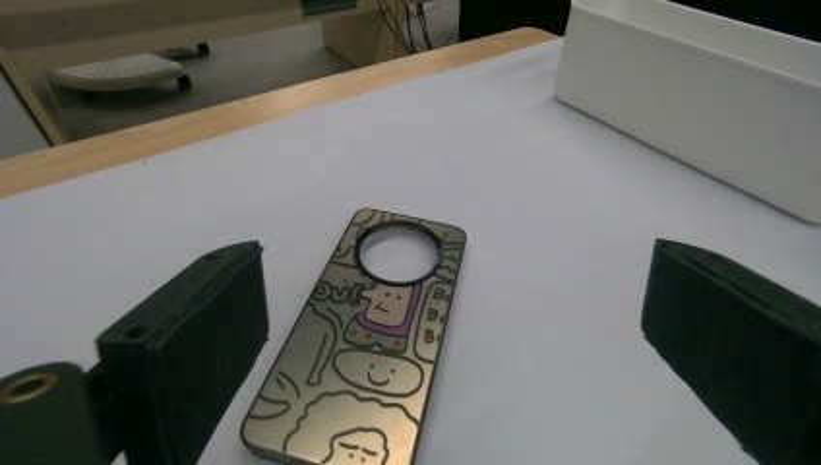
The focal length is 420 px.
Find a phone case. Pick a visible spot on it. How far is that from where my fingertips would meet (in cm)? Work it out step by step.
Where the fingertips would meet: pixel (448, 256), depth ≈ 11.2 cm
Phone case: pixel (363, 349), depth ≈ 21.1 cm
Ahead = object depth - fingertip depth = 21.1 - 11.2 = 9.9 cm
Right of the fingertips ≈ -3.4 cm
Down from the fingertips ≈ 5.3 cm
Distance = √(ahead² + right² + down²) = √(9.9² + (-3.4)² + 5.3²) = 11.7 cm
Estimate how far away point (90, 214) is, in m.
0.286
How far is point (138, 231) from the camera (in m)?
0.277
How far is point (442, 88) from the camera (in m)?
0.450
